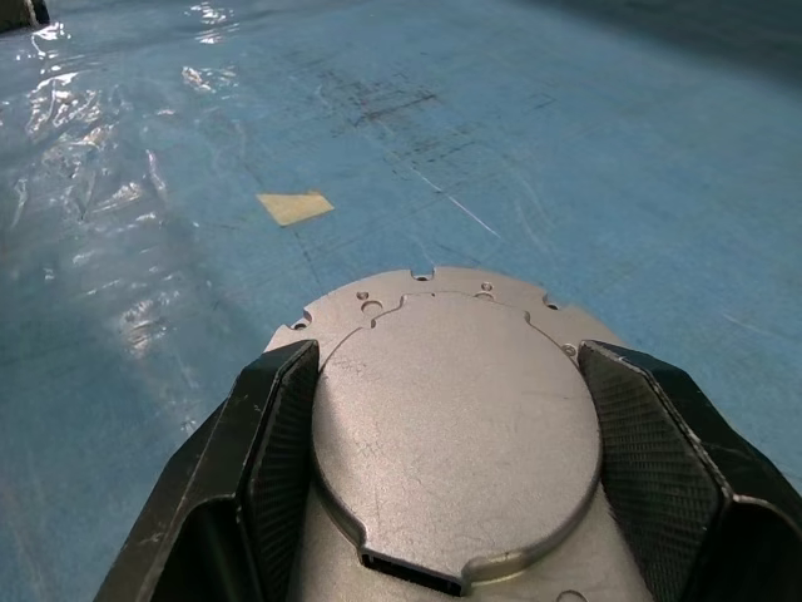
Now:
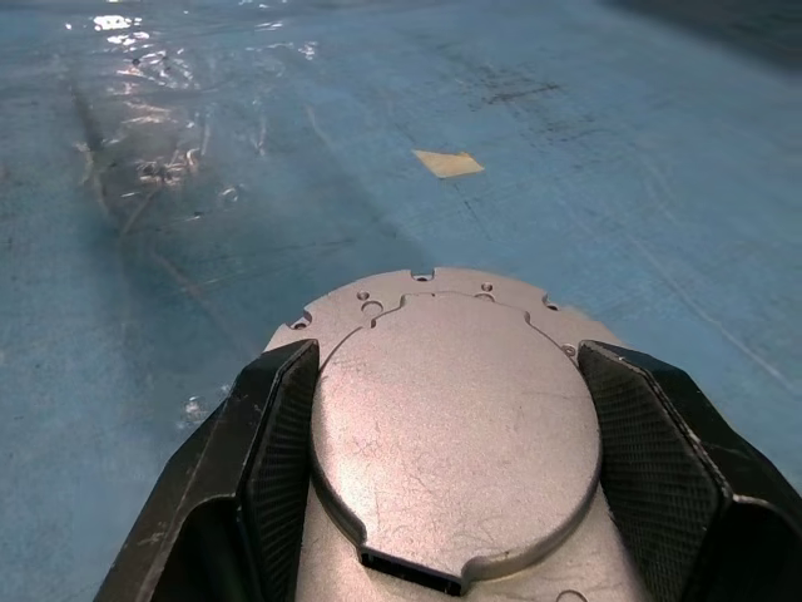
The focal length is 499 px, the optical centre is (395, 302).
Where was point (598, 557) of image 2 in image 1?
moved
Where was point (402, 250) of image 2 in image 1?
[221, 326]
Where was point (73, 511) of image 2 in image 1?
out of view
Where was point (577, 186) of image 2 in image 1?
[436, 216]
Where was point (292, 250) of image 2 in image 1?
[91, 343]
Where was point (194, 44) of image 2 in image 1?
[30, 91]
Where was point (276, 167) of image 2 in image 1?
[97, 235]
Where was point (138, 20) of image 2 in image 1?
out of view
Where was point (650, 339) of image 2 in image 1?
hidden
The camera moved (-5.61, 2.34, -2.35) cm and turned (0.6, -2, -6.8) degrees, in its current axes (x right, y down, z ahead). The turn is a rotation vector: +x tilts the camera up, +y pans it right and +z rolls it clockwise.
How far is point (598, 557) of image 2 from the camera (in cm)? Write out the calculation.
Match in image 1: it moved, so can't triangulate
Depth ≈ 7.8 cm
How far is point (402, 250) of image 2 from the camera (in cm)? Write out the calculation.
Match in image 1: (221, 326)
Lens distortion: small
Without the rotation = (221, 326) rotated by (-0.6, 2, 6.8) degrees = (238, 311)
Parallax in x = 238 - 402 = -164 px
Pixels from centre = 238 - 395 = -157 px
Depth = (focal length * move right - pixels from centre * move ahead) / parallax = (499 * (-5.61) - (-157) * (-2.35)) / (-164) = (-2799.39 - 368.95) / (-164) = -3168.34 / (-164) = 19.3 cm
